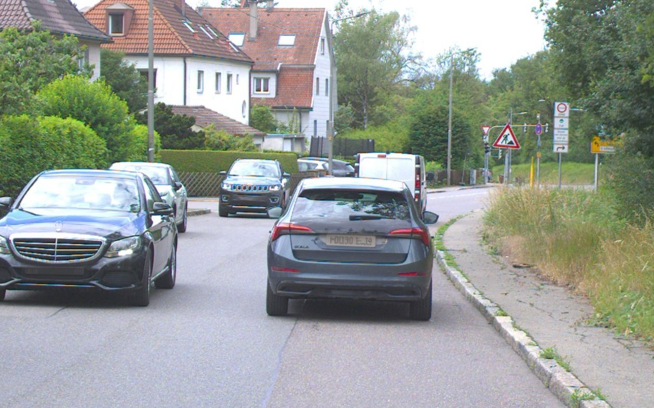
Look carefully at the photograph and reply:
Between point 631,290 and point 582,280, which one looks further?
point 582,280

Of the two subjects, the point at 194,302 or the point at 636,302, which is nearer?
the point at 636,302

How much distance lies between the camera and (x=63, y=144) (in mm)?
40175

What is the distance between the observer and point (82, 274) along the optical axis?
740 inches

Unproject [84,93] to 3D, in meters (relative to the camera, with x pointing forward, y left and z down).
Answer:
(46.07, 6.16, -2.80)

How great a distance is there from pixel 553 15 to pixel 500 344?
4387 centimetres

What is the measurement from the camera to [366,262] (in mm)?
17513

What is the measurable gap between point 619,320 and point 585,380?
4.71 metres

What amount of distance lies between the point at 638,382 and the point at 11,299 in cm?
860

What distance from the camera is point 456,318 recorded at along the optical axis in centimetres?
1947

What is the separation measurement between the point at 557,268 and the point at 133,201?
318 inches

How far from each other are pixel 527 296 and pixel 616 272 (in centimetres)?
113

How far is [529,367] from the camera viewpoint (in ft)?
48.1

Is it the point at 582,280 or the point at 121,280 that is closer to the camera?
the point at 121,280

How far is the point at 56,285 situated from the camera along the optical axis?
18708 mm

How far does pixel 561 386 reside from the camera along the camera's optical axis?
1312 cm

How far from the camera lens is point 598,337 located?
16.2 meters

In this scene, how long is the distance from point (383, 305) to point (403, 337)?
1.65 metres

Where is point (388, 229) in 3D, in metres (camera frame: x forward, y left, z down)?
(17.52, -0.60, 0.24)

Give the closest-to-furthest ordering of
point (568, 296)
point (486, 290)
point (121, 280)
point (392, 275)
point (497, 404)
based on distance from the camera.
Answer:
point (497, 404)
point (392, 275)
point (121, 280)
point (568, 296)
point (486, 290)

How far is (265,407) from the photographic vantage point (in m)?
11.7

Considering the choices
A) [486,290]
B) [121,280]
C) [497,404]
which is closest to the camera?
[497,404]

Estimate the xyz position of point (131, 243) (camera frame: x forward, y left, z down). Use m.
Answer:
(19.09, 2.06, 0.42)
